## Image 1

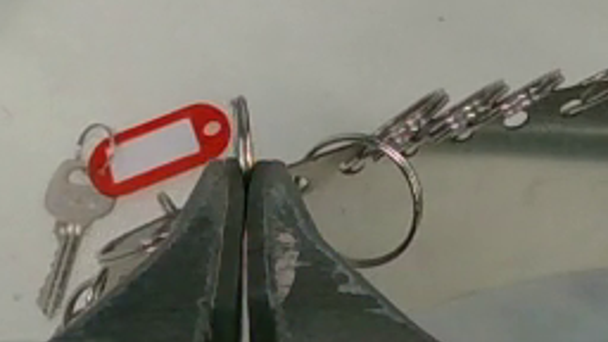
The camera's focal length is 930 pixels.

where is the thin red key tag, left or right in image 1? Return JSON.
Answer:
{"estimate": "left"}
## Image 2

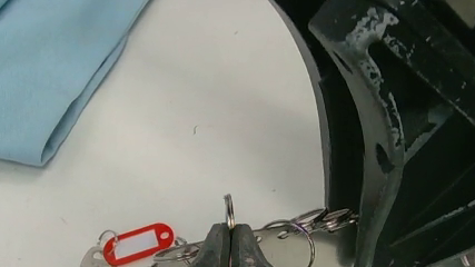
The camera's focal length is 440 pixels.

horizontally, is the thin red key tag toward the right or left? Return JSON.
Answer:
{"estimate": "left"}
